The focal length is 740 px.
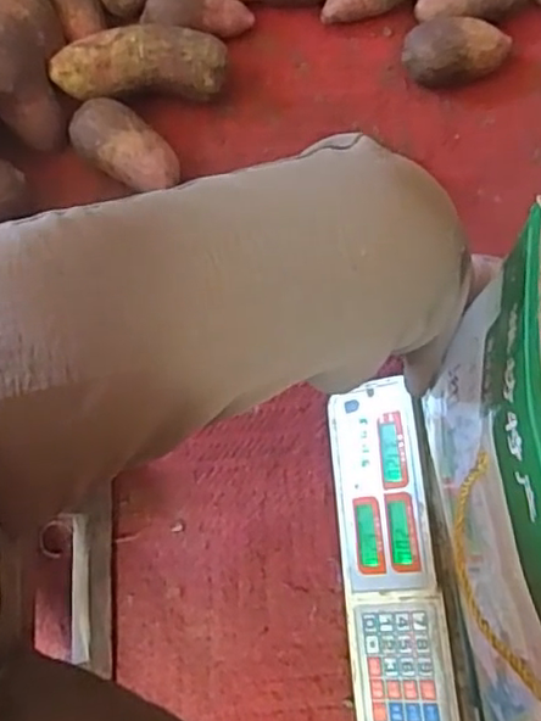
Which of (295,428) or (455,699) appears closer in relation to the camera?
(455,699)

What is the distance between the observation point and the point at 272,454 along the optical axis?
0.756 m

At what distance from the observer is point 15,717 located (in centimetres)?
39.2

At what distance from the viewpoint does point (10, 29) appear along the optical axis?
2.366 ft

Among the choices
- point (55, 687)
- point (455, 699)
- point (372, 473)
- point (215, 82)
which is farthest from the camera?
point (215, 82)

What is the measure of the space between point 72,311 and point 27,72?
1.570ft

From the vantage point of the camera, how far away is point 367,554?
27.38 inches

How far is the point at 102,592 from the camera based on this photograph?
0.710 metres

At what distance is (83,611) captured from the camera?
27.82 inches

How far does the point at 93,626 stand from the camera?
0.700 m

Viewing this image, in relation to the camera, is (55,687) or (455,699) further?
(455,699)

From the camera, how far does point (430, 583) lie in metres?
0.660

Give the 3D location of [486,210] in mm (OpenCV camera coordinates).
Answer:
(245, -170, 828)

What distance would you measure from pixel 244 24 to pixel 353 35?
135 mm

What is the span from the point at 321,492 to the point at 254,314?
0.430 meters

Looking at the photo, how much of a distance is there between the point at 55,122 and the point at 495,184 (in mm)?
495

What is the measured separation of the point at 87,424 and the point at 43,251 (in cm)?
9.1

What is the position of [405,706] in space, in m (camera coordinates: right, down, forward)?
(0.113, 0.287, 0.655)

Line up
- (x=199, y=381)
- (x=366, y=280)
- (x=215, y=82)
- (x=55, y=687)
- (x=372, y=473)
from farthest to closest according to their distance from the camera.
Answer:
1. (x=215, y=82)
2. (x=372, y=473)
3. (x=55, y=687)
4. (x=199, y=381)
5. (x=366, y=280)

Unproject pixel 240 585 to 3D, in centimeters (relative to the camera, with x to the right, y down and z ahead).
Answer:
(-2.8, 20.7, 71.9)

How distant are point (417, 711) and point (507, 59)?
2.305ft

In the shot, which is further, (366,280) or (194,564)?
(194,564)

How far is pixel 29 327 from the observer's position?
365 millimetres
